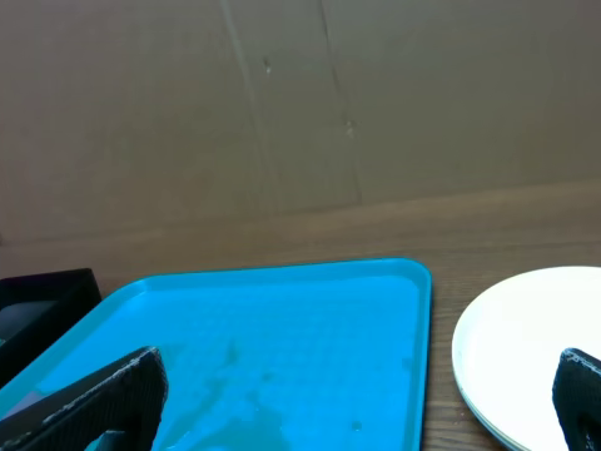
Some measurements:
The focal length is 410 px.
Query: what sideways move puts the gripper in line with the tray located at <274, 327>, in cm?
Result: Left 8.7 cm
Query: what sideways move puts the gripper in line with the plate located at <600, 338>, in cm?
Result: Right 18.5 cm
Query: what's the forward distance to the tray located at <274, 327> from the fingertips along the approach axis
In cm, please.
Result: Roughly 26.0 cm
